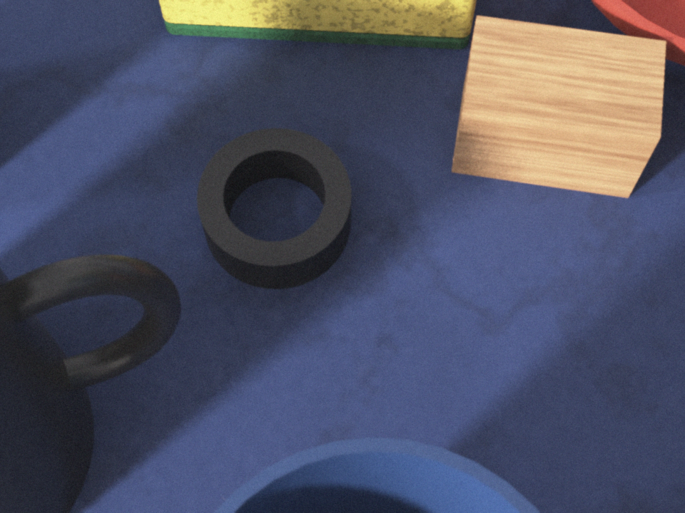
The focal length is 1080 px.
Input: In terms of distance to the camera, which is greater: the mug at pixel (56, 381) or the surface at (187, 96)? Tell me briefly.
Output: The surface at (187, 96) sits farther back.
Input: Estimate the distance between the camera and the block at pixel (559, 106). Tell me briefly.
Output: About 0.325 m from the camera.
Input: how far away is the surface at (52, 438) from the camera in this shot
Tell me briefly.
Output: It's 0.282 m away.
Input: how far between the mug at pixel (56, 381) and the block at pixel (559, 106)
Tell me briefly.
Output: It comes to 0.166 m.
